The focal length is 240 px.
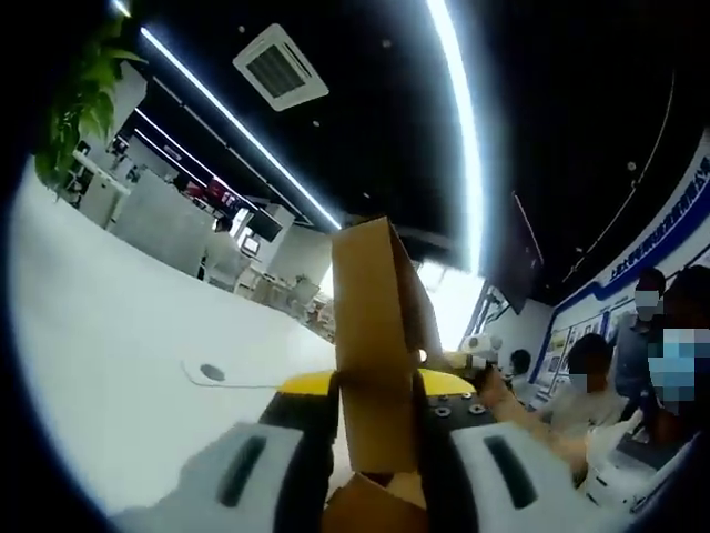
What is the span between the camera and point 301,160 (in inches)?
137.94

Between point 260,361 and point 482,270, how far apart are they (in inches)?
171.13

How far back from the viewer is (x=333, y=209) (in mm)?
4909

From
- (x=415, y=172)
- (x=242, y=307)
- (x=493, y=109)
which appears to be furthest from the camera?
(x=415, y=172)

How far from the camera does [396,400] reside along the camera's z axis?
10.2cm

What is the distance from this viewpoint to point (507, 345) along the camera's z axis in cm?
366.2

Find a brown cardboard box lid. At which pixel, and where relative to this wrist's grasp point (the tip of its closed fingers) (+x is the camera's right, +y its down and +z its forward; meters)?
[376,333], offset (0.005, -0.018, -0.008)

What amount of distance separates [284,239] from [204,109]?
411.3 centimetres

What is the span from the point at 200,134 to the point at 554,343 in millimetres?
7977

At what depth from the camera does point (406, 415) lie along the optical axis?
0.096 m

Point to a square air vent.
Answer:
(280,67)

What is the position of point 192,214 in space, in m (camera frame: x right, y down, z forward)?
(-0.767, -0.236, 0.759)

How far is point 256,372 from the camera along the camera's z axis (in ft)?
1.139

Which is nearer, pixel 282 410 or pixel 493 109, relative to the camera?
pixel 282 410

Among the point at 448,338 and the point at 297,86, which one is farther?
the point at 448,338

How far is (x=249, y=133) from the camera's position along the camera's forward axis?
2891mm

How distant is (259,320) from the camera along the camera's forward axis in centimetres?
71.6

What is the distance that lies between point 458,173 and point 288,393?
9.438ft

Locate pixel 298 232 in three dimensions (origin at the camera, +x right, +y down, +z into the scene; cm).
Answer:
(-198.1, -101.8, 607.5)

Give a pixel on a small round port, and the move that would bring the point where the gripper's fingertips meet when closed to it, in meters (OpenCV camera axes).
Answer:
(211, 373), offset (-0.226, 0.097, 0.126)
